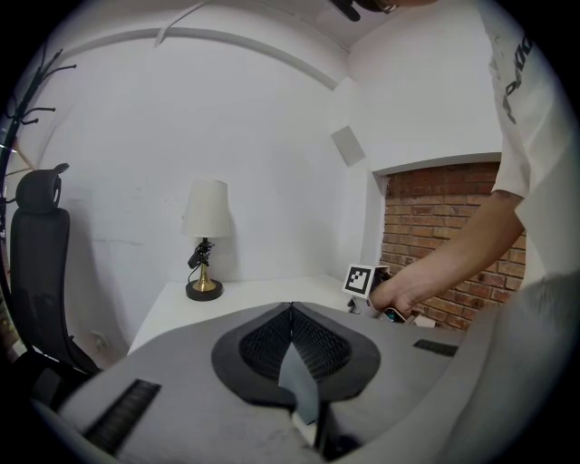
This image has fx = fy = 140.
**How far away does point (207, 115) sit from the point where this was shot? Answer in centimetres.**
45.2 cm

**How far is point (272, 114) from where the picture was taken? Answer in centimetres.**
59.8 cm

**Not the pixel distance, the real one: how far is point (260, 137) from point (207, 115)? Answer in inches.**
11.0 in

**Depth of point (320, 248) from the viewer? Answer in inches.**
31.3 in

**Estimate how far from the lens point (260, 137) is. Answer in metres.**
0.584 m

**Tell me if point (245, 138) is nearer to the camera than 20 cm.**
no

